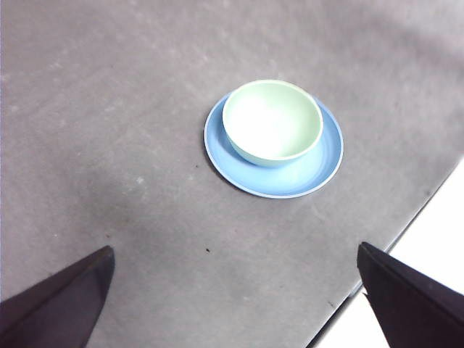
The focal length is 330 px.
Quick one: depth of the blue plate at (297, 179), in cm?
The camera is 45.4 cm from the blue plate at (297, 179).
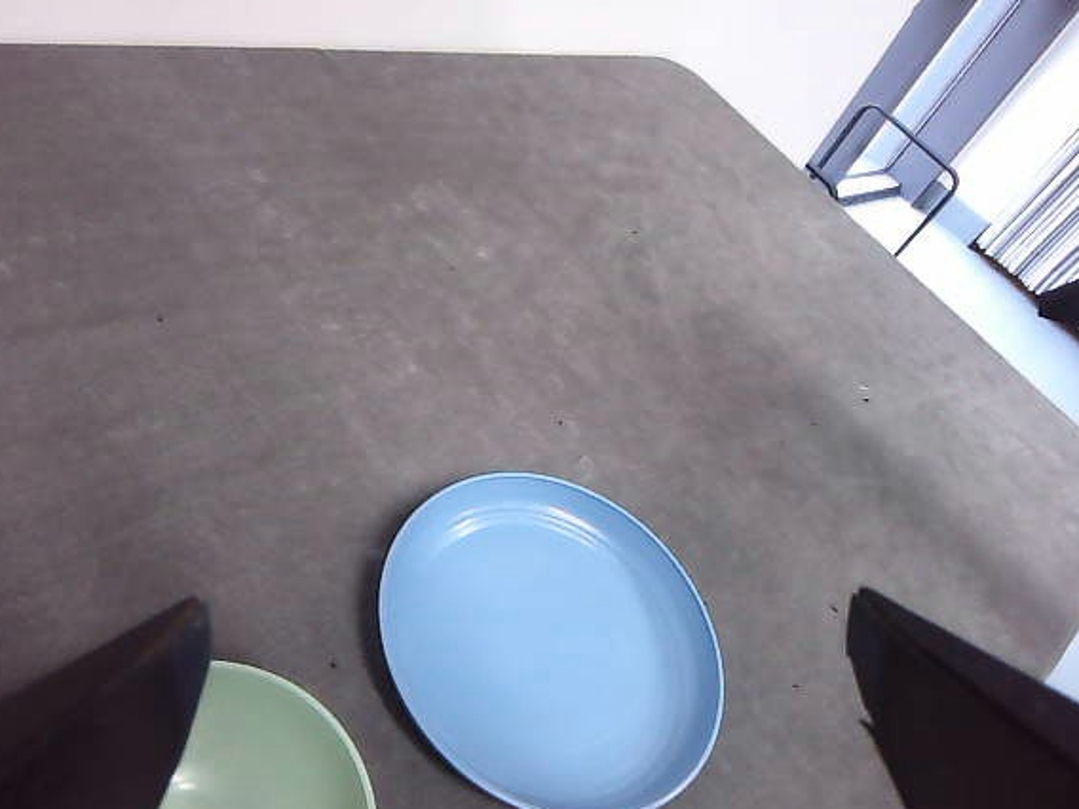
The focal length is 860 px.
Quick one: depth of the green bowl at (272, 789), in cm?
The camera is 37.2 cm from the green bowl at (272, 789).
